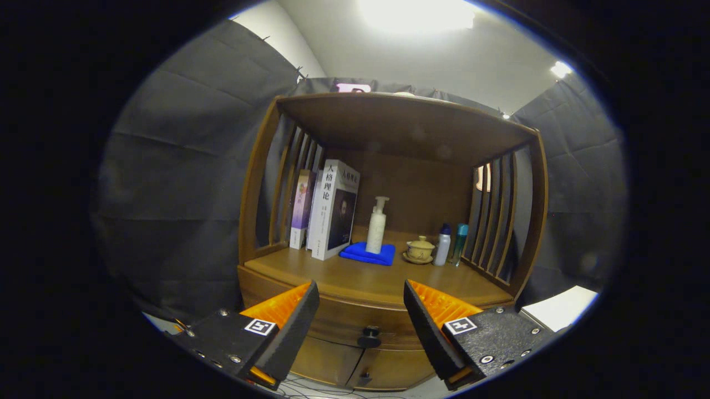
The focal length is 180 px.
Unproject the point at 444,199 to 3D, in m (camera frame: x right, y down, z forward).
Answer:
(0.283, -0.030, 0.567)

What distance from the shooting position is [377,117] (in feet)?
1.075

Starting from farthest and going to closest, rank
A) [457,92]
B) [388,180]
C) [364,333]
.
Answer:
1. [457,92]
2. [388,180]
3. [364,333]

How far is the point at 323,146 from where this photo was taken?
56.9 cm

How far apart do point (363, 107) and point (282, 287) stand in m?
0.399

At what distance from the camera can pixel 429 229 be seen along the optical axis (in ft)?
1.889

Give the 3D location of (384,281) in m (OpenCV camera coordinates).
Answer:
(0.049, 0.171, 0.331)

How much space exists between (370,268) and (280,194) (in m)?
0.287

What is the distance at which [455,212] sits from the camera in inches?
22.08

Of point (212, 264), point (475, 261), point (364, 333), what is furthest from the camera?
point (212, 264)

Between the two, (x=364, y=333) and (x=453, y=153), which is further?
(x=453, y=153)

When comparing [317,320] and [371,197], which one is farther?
[371,197]

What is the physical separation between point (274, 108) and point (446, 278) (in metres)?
0.564

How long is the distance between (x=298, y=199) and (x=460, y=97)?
1540mm

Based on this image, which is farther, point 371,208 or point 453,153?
point 371,208

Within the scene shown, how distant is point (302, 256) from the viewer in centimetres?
41.1

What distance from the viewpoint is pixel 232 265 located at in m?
0.767

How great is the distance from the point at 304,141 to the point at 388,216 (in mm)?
374

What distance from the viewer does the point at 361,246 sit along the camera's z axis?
1.663 ft

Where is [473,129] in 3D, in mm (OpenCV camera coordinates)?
(228, -179, 280)

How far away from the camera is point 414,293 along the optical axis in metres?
0.117

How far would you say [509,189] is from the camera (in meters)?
0.329

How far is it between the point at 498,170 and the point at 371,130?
368mm
